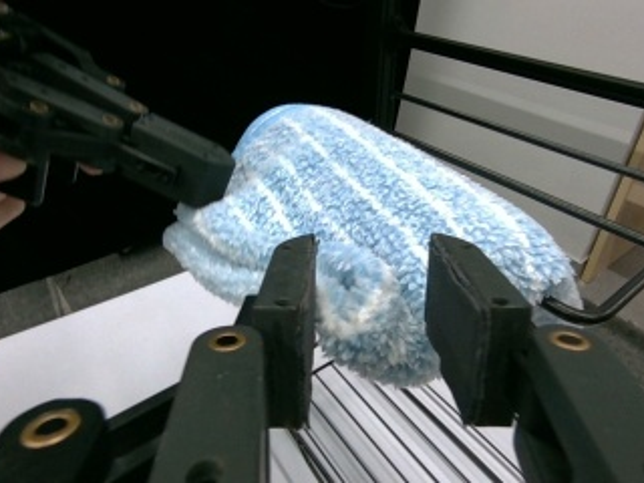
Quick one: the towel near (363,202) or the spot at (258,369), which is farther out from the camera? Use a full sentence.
Between the towel near (363,202) and the spot at (258,369), the one that lies farther from the camera is the towel near (363,202).

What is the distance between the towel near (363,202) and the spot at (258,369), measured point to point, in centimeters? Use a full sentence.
From the towel near (363,202) to the spot at (258,369) it is 9.9 cm.

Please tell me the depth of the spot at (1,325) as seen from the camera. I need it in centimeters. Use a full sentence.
From the lens, the spot at (1,325) is about 125.6 cm away.

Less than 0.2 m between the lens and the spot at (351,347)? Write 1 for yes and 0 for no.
1

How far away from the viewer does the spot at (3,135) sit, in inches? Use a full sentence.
The depth of the spot at (3,135) is 5.7 in.

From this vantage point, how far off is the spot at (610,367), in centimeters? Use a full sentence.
From where the picture was taken, the spot at (610,367) is about 6.1 cm away.

